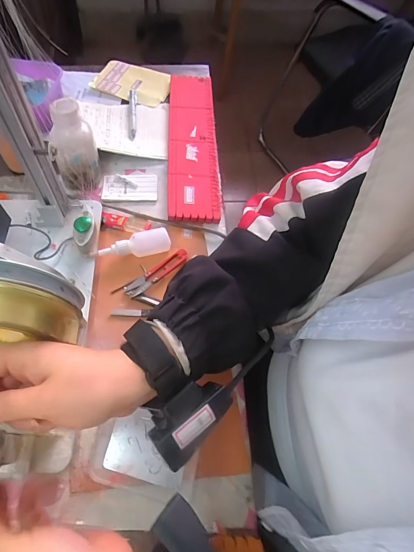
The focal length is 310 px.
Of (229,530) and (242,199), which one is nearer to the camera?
(229,530)

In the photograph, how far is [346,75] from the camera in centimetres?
95.7

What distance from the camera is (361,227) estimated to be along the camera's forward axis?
216 millimetres

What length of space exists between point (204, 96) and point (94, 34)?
4.619ft

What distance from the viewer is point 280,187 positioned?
1.100 ft

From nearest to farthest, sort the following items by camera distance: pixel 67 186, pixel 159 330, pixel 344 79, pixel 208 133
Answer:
pixel 159 330, pixel 67 186, pixel 208 133, pixel 344 79

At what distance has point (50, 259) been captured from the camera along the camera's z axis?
0.39 meters

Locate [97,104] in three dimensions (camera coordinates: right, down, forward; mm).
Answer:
(-209, -321, 552)

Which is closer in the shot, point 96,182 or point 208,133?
point 96,182

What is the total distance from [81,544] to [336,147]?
1.57 meters

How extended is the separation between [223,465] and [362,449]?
0.554ft

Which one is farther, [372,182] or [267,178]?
[267,178]

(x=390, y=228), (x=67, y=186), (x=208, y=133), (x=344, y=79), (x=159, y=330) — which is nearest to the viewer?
(x=390, y=228)

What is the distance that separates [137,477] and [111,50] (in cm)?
199.9

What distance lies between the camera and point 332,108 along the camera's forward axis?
3.381 ft

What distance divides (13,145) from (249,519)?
45.5 centimetres

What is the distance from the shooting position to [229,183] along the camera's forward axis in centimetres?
139.9

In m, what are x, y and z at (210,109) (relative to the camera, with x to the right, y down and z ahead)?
(0.000, -0.311, 0.584)

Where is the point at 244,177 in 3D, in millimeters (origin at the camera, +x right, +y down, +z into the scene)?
(146, -440, 1421)

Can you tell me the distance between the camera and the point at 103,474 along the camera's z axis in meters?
0.32

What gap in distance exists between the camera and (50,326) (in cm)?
22.7

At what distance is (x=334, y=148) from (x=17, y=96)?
1.42 m

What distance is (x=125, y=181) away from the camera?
493 millimetres
